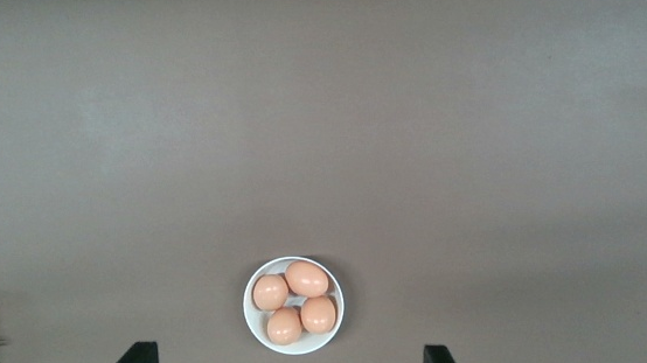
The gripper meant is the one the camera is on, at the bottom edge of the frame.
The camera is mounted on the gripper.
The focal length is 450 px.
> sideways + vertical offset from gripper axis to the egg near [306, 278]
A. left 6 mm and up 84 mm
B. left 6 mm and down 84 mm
B
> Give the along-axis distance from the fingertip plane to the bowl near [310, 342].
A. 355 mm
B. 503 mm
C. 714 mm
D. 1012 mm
A
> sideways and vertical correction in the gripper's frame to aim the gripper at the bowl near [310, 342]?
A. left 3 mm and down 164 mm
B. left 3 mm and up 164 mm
A
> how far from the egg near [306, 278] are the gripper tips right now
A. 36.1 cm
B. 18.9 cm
A
